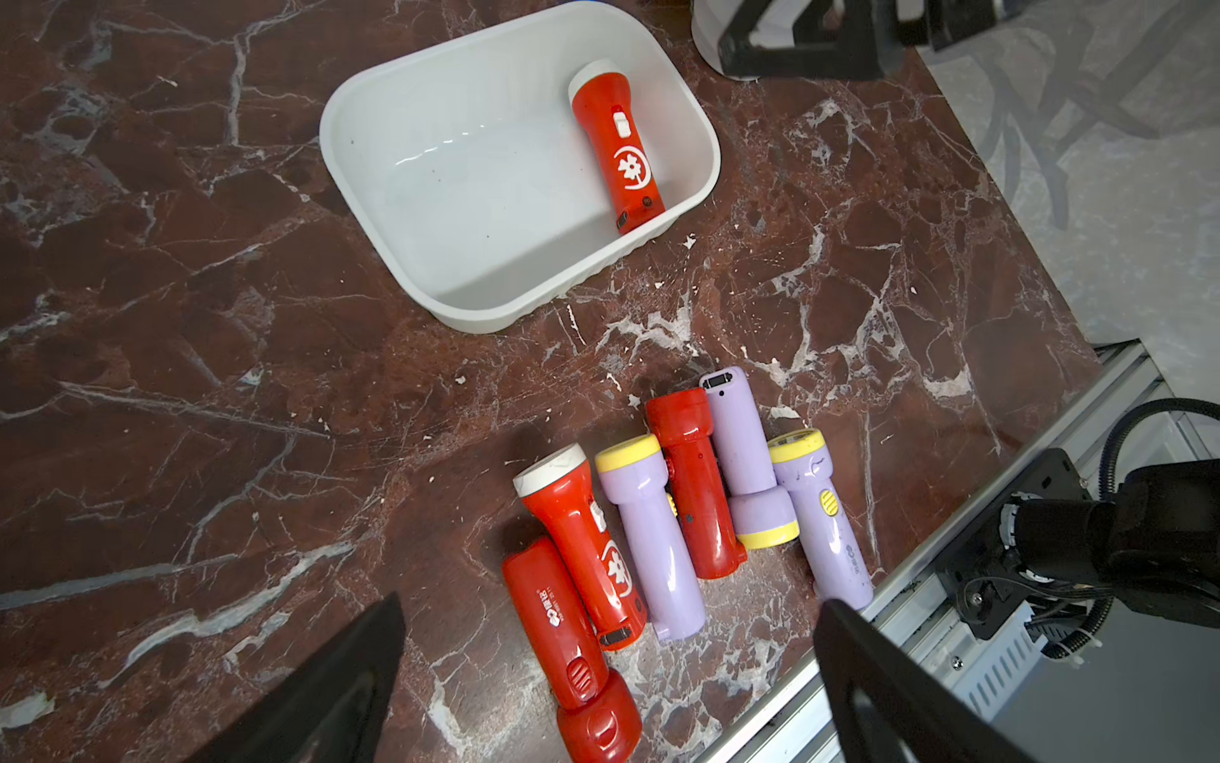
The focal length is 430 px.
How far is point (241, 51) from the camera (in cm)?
30.4
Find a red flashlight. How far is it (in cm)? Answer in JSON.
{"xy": [680, 414], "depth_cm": 29.1}
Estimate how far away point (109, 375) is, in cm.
24.8
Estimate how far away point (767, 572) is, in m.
0.328
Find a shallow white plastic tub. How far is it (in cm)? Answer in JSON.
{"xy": [455, 144], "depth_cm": 32.6}
